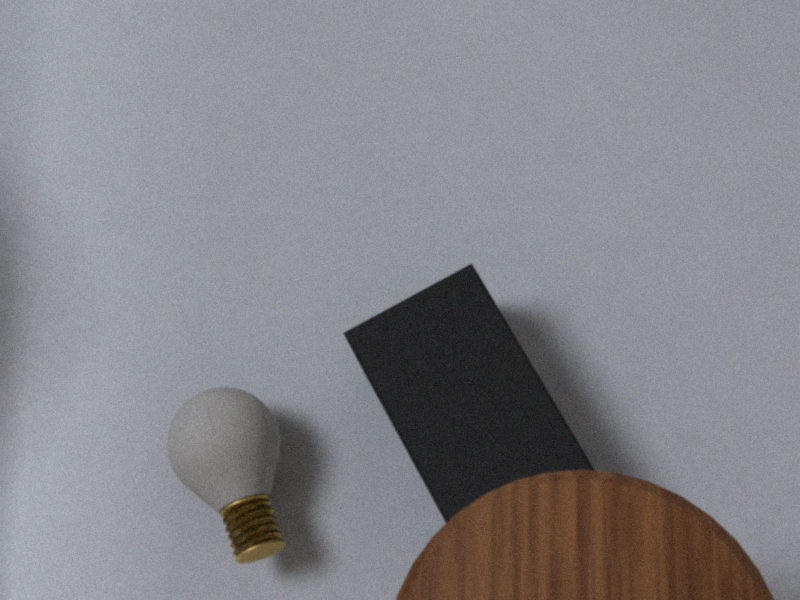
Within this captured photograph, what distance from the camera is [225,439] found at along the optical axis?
1.017ft

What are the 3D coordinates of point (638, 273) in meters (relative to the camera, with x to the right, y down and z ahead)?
(0.057, -0.006, 0.337)

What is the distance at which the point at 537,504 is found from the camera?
0.217 meters

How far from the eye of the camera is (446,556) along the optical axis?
21.6 centimetres

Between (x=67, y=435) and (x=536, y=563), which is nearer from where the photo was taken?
(x=536, y=563)

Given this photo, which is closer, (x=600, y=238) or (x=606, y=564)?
(x=606, y=564)

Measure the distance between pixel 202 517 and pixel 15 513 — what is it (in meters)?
0.046

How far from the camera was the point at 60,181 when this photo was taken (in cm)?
36.6

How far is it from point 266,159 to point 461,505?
0.113m

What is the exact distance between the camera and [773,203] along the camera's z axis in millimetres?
339

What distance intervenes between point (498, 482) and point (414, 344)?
36mm

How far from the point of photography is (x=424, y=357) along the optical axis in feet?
1.009

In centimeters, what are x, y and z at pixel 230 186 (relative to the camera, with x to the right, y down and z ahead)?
(-4.3, -2.9, 35.9)

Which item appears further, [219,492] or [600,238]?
[600,238]

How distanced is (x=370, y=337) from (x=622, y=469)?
0.066 m

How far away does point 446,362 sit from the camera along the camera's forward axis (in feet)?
1.006

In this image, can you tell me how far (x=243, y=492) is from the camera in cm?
31.2
